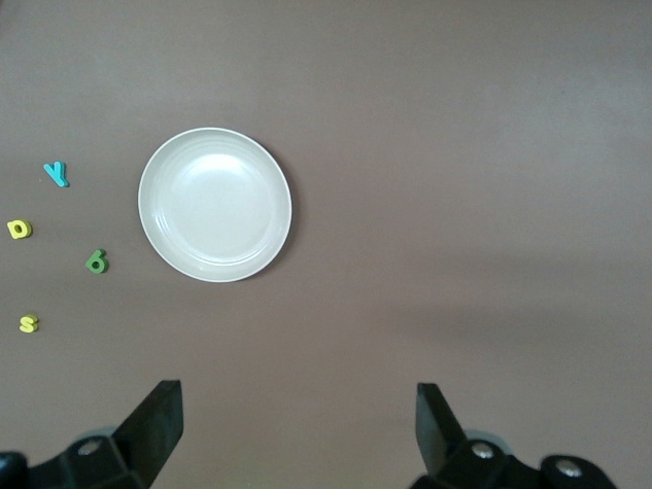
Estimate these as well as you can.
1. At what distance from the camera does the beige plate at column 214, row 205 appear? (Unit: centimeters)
I'd estimate 52.9cm.
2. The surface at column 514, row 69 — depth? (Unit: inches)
Around 18.9in.
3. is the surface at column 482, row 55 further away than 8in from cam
yes
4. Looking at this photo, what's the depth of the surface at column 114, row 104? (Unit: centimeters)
About 51.3cm.
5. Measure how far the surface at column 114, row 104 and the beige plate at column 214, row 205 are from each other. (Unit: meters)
Just about 0.180m.
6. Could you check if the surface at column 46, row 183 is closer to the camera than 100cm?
yes
